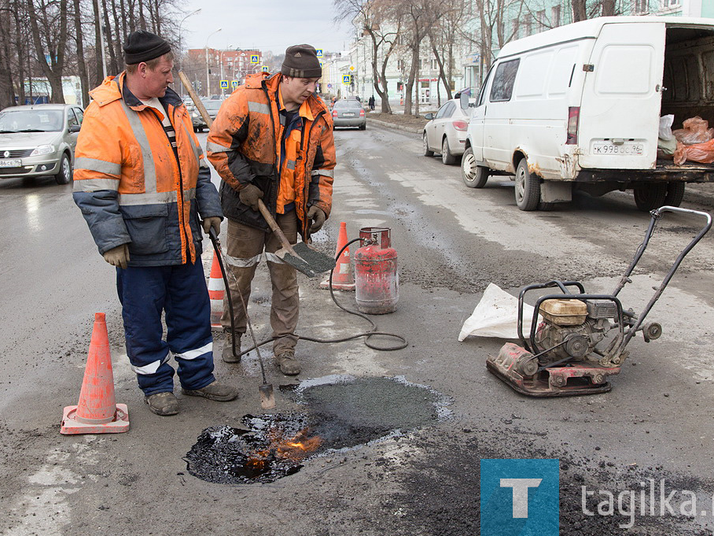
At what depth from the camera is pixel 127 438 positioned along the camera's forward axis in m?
3.61

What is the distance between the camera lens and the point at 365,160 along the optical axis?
750 inches

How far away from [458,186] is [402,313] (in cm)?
810

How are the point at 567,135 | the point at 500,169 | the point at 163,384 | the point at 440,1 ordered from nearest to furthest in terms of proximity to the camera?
the point at 163,384 → the point at 567,135 → the point at 500,169 → the point at 440,1

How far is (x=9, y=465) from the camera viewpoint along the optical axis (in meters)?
3.31

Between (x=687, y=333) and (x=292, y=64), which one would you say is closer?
(x=292, y=64)

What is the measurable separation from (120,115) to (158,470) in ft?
5.76

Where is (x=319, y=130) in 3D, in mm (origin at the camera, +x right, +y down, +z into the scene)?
(-235, -865, 4393)

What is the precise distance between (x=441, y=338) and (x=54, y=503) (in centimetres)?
288

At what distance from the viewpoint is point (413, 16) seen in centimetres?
3791

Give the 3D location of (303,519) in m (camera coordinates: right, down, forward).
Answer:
(-0.22, 1.03, 2.86)

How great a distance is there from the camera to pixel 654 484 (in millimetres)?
3082

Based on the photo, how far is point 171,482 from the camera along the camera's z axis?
316 cm

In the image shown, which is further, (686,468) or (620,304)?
(620,304)

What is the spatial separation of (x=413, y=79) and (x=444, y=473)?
136 feet

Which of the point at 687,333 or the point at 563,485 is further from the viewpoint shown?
the point at 687,333

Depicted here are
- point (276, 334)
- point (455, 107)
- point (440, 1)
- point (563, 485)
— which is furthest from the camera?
point (440, 1)

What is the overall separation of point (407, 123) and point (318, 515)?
34.4m

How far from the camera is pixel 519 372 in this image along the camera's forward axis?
4.06 m

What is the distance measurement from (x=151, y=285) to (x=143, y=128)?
2.71ft

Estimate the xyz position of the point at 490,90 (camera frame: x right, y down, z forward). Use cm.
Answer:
(228, -304, 1194)

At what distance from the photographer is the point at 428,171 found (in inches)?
633

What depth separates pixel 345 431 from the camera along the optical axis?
3.66 meters
